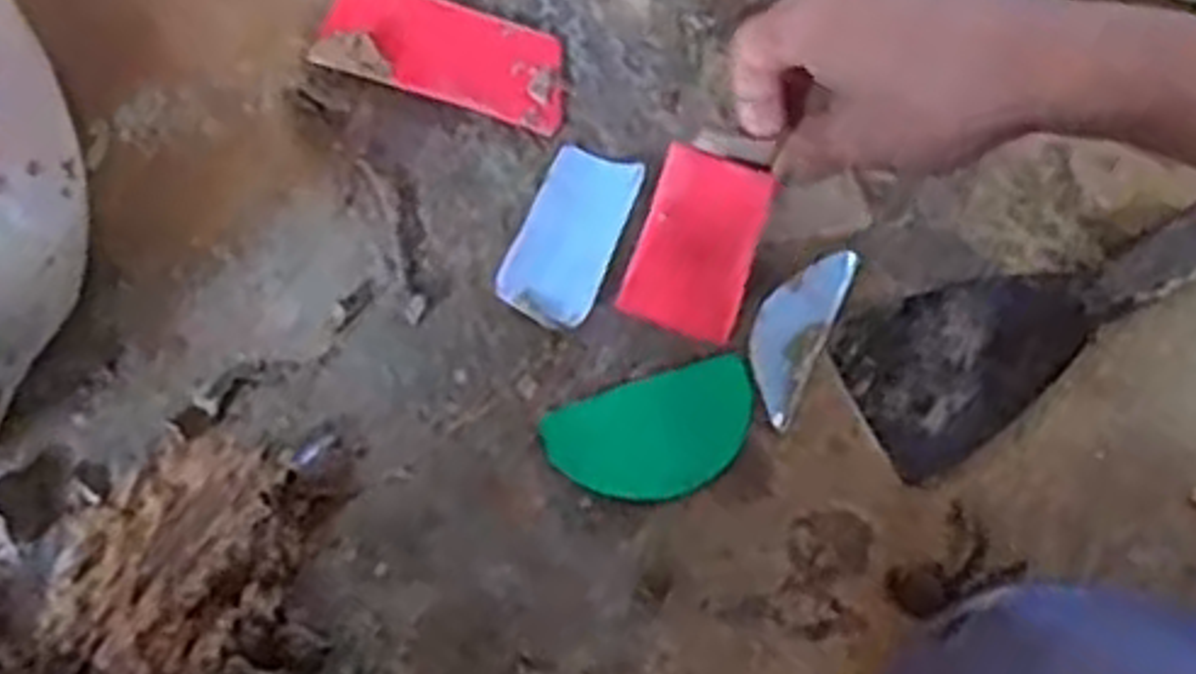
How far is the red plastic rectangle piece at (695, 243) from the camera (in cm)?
55.5
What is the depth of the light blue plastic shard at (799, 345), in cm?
55.4
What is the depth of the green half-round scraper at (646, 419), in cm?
53.7
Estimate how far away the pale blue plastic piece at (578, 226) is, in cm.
56.5
